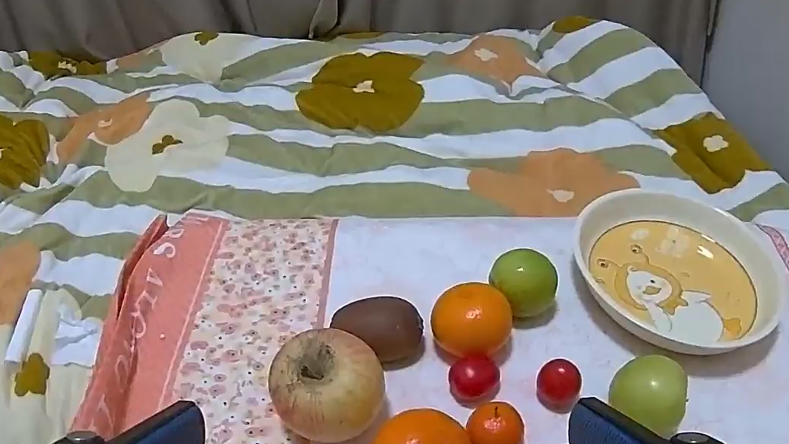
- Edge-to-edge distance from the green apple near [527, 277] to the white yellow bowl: 3.4cm
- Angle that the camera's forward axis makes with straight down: 52 degrees
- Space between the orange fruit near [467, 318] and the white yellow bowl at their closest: 7.2cm
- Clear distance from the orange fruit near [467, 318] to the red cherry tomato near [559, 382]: 3.5cm
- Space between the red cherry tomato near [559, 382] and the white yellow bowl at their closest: 5.5cm
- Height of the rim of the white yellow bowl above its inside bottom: 2.9cm
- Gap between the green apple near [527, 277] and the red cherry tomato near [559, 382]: 5.7cm
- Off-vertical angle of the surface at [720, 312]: 89 degrees
